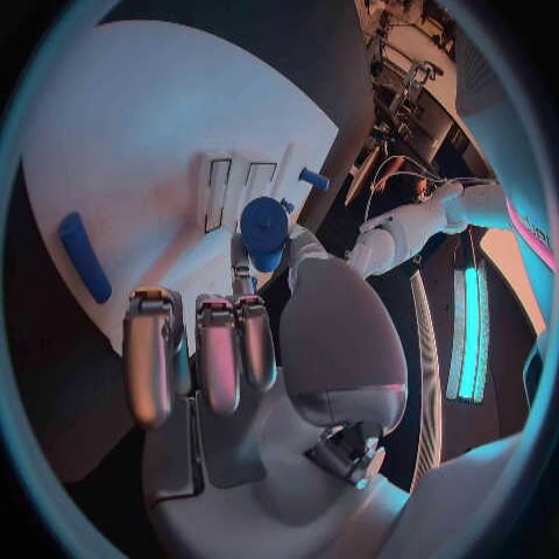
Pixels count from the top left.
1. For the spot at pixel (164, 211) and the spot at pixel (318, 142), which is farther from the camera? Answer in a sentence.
The spot at pixel (318, 142) is farther.
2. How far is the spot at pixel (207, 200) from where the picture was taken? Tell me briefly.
Roughly 0.112 meters.
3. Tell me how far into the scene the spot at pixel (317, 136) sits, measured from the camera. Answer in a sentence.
I'd say 0.200 meters.
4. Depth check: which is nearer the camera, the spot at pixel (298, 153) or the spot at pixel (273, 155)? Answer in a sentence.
The spot at pixel (273, 155) sits closer.
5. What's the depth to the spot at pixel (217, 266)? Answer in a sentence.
The depth is 0.197 meters.
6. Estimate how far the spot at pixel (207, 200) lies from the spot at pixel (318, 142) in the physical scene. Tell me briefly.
About 0.207 meters apart.
